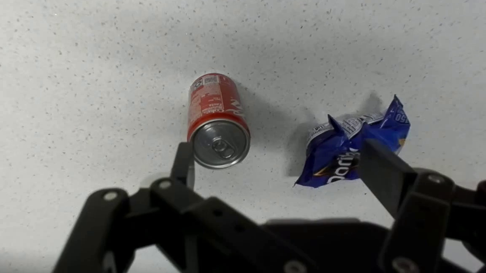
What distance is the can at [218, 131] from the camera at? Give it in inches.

Roughly 10.4 inches.

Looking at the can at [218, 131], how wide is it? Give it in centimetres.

Around 5.1 centimetres, I'd say.

